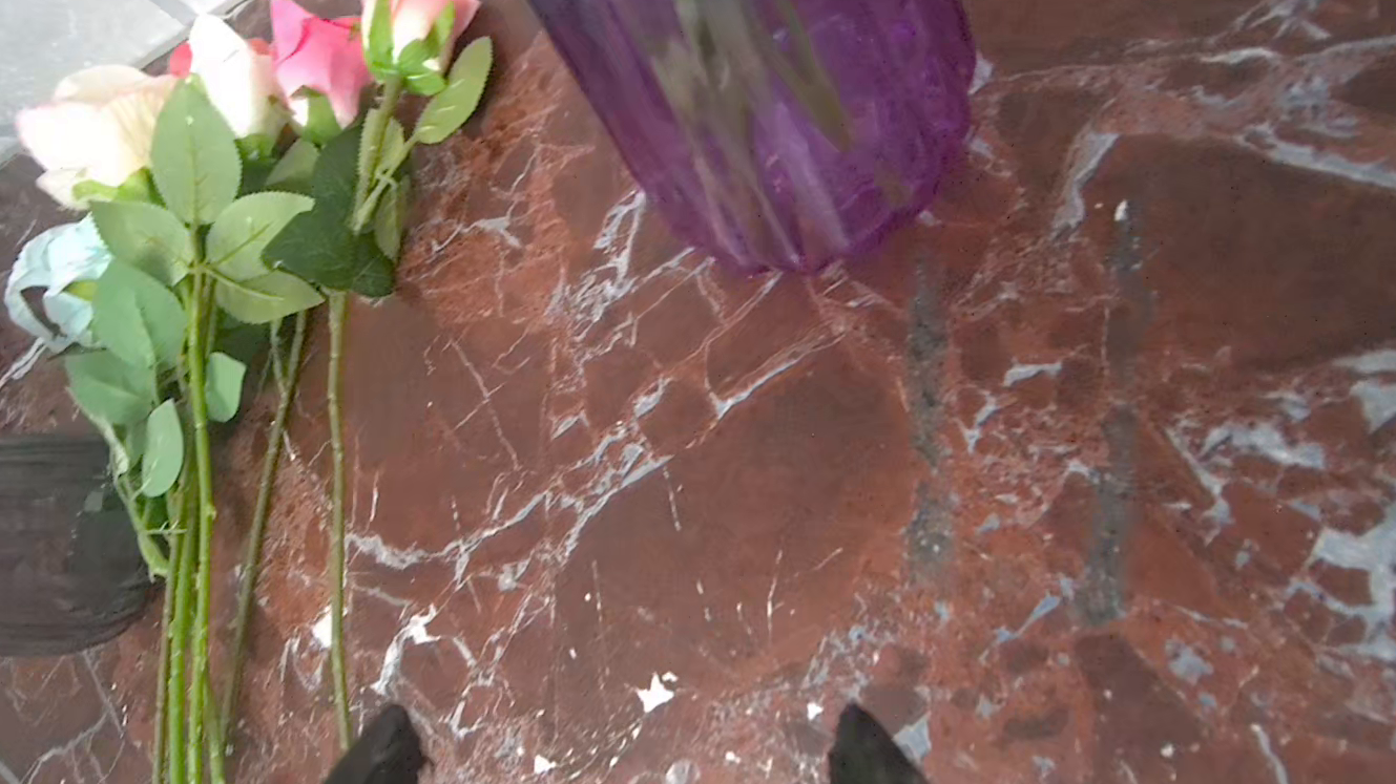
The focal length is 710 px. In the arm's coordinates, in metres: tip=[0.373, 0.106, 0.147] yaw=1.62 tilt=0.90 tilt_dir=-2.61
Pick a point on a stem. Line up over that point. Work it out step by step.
Stem: at (334, 396)
Where the gripper would land: (844, 645)
Gap right in the image ~ -0.228 m
Gap up in the image ~ 0.095 m
Image right, in the arm's axes = (cos(yaw), sin(yaw)) = (cos(1.62), sin(1.62)) = (-0.049, 0.999)
Image up, in the arm's axes = (-sin(yaw), cos(yaw)) = (-0.999, -0.049)
Move = gap right * image right + gap up * image up = -0.228 * (-0.049, 0.999) + 0.095 * (-0.999, -0.049) = (-0.084, -0.232) m
Target = tip + move = (0.373, 0.106) + (-0.084, -0.232) = (0.289, -0.126) m
Length of the move = sqrt((-0.084)**2 + (-0.232)**2) = 0.247 m
Lined up before the move (within 0.02 m)? 0.247 >= 0.02, so no
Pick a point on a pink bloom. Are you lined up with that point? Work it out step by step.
Pink bloom: at (319, 55)
Where the gripper would land: (844, 645)
Gap right in the image ~ -0.211 m
Gap up in the image ~ 0.243 m
Image right, in the arm's axes = (cos(yaw), sin(yaw)) = (cos(1.62), sin(1.62)) = (-0.049, 0.999)
Image up, in the arm's axes = (-sin(yaw), cos(yaw)) = (-0.999, -0.049)
Move = gap right * image right + gap up * image up = -0.211 * (-0.049, 0.999) + 0.243 * (-0.999, -0.049) = (-0.232, -0.223) m
Target = tip + move = (0.373, 0.106) + (-0.232, -0.223) = (0.141, -0.117) m
Length of the move = sqrt((-0.232)**2 + (-0.223)**2) = 0.322 m
Lined up (within 0.02 m)? 0.322 >= 0.02, so no
